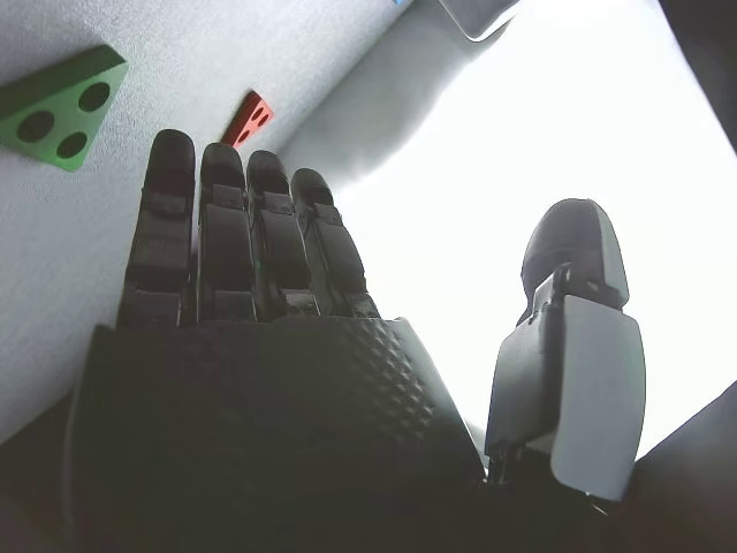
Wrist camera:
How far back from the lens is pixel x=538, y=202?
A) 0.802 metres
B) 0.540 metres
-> B
